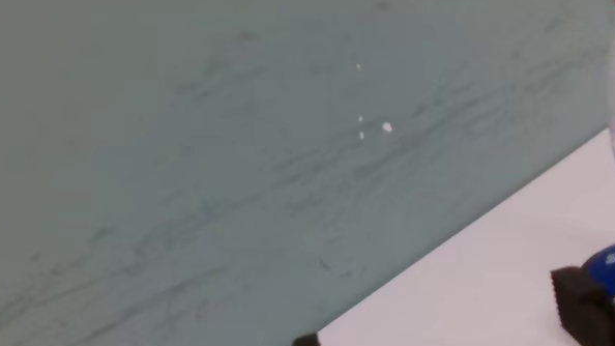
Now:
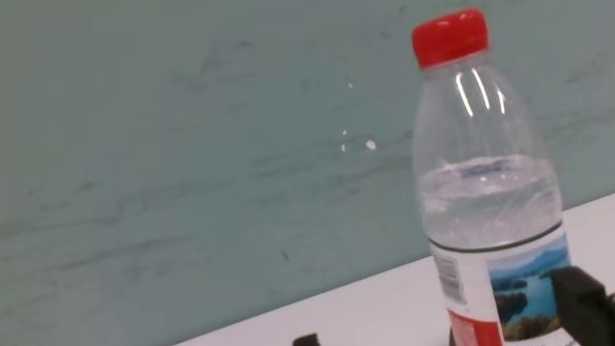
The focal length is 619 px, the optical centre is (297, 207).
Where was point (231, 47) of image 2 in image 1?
[234, 43]
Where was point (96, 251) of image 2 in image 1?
[124, 309]
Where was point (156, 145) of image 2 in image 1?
[172, 170]
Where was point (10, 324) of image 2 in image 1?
out of view
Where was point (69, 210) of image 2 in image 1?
[84, 269]
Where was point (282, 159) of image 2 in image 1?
[305, 159]
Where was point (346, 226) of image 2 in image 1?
[377, 218]
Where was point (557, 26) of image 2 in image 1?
out of view
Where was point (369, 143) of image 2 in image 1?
[385, 125]
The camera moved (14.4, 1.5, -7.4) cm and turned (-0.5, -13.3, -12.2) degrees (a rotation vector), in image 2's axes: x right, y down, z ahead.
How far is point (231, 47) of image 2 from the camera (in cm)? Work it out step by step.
Same point in image 1: (234, 43)
Lens distortion: small
Corrected for the turn = (234, 43) rotated by (0.5, 13.3, 12.2) degrees = (415, 41)
Parallax in x = 415 - 231 = 184 px
Pixels from centre = 415 - 297 = 118 px
Depth = (focal length · move right - pixels from centre · move ahead) / parallax = (619 · 14.4 - 118 · (-7.4)) / 184 = (8913.6 - (-873.2)) / 184 = 9786.8 / 184 = 53.2 cm
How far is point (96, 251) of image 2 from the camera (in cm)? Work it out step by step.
Same point in image 1: (124, 309)
Lens distortion: small
Corrected for the turn = (124, 309) rotated by (0.5, 13.3, 12.2) degrees = (255, 277)
Parallax in x = 255 - 96 = 159 px
Pixels from centre = 255 - 297 = -42 px
Depth = (focal length · move right - pixels from centre · move ahead) / parallax = (619 · 14.4 - (-42) · (-7.4)) / 159 = (8913.6 - 310.8) / 159 = 8602.8 / 159 = 54.1 cm
